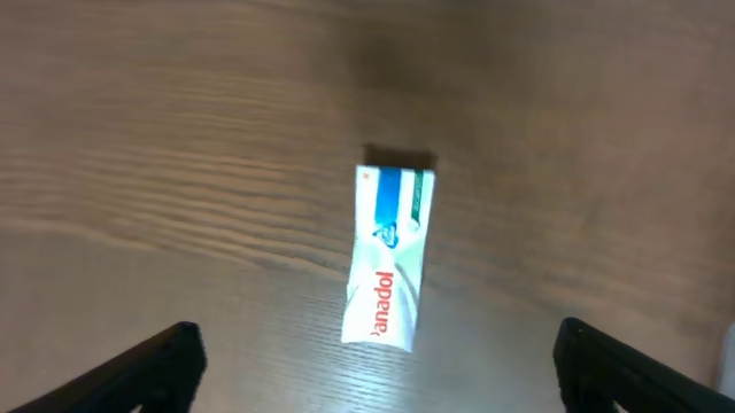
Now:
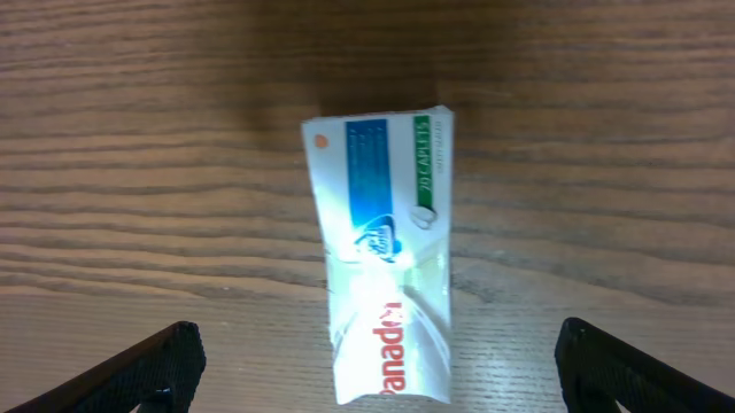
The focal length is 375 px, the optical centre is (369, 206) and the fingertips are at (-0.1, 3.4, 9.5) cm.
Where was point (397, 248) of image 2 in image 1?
[396, 240]
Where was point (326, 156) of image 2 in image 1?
[367, 183]
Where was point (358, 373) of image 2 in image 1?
[361, 317]
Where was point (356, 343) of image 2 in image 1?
[362, 296]
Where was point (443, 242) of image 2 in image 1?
[422, 242]
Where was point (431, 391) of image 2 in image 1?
[401, 337]
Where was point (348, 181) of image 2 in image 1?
[376, 199]
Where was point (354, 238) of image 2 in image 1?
[373, 230]
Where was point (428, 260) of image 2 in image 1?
[412, 251]
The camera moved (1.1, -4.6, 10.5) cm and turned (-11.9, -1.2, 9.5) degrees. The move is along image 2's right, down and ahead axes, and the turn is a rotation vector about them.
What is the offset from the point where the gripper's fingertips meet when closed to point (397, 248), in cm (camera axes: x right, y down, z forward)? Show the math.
In image 1: (396, 240)
Lens distortion: small
With the camera's turn undone = (396, 240) rotated by (11.9, 1.2, -9.5) degrees = (403, 157)
Shift in y = 157 − 248 = -91 px
Pixels from centre = 157 − 206 = -49 px
Depth = (focal length × move down − pixels from centre × move ahead) / shift = (375 × (-4.6) − (-49) × 10.5) / (-91) = (-1725 − (-514.5)) / (-91) = -1210.5 / (-91) = 13.3 cm
Right of the camera = (x − centre x) × depth / focal length = (397 − 369) × 13.3 / 375 = 1.0 cm
Down from the camera = (y − centre y) × depth / focal length = (248 − 206) × 13.3 / 375 = 1.5 cm
From the fingertips = (right, down, depth) − fingertips = (1.0, 1.5, 13.3) − (-0.1, 3.4, 9.5) = (1.1, -1.9, 3.8) cm
Between the fingers? no
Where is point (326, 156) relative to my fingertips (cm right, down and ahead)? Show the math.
In image 1: (367, 183)
Lens distortion: small
With the camera's turn undone = (367, 183) rotated by (11.9, 1.2, -9.5) degrees = (364, 103)
Shift in y = 103 − 156 = -53 px
Pixels from centre = 103 − 206 = -103 px
Depth = (focal length × move down − pixels from centre × move ahead) / shift = (375 × (-4.6) − (-103) × 10.5) / (-53) = (-1725 − (-1081.5)) / (-53) = -643.5 / (-53) = 12.1 cm
Right of the camera = (x − centre x) × depth / focal length = (326 − 369) × 12.1 / 375 = -1.4 cm
Down from the camera = (y − centre y) × depth / focal length = (156 − 206) × 12.1 / 375 = -1.6 cm
From the fingertips = (right, down, depth) − fingertips = (-1.4, -1.6, 12.1) − (-0.1, 3.4, 9.5) = (-1.3, -5.0, 2.6) cm
Between the fingers? no
